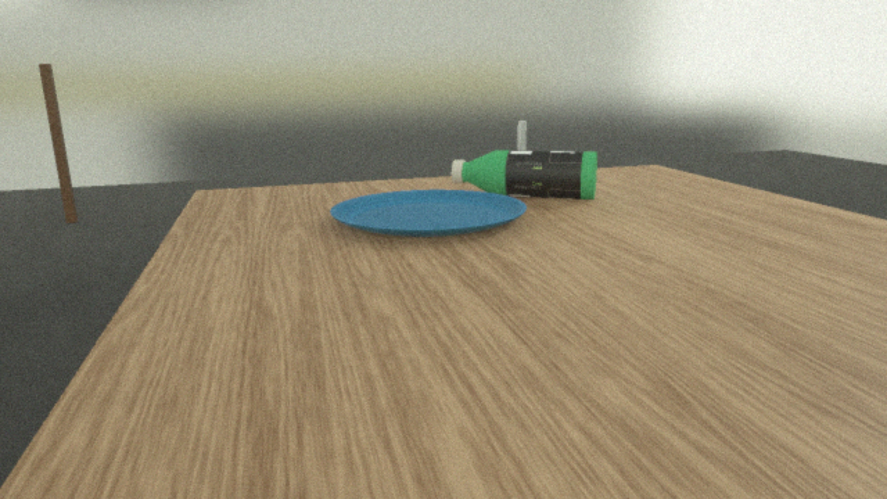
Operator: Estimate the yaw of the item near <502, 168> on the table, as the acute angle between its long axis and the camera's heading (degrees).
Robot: 73
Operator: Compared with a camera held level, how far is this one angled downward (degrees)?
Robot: 15
